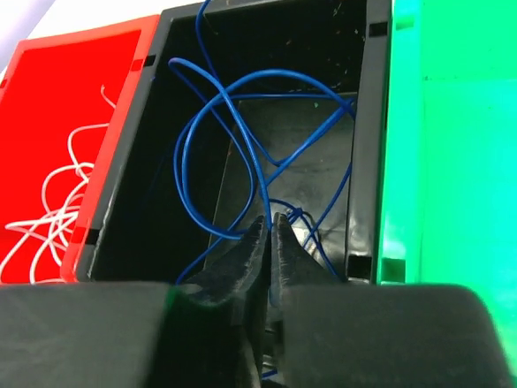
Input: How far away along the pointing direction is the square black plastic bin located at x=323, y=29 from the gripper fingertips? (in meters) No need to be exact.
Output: Estimated 0.08 meters.
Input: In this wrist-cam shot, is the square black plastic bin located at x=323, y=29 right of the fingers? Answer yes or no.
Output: yes
